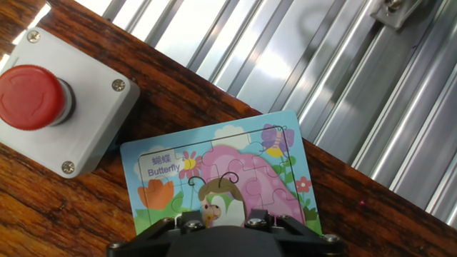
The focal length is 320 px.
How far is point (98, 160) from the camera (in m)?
0.221
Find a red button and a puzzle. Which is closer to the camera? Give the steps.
Red button: pixel (32, 96), depth ≈ 16.7 cm
Puzzle: pixel (224, 168), depth ≈ 26.5 cm
Compare the depths: 16.7 < 26.5
Answer: red button
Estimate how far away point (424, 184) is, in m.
0.285
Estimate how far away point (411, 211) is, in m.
0.281
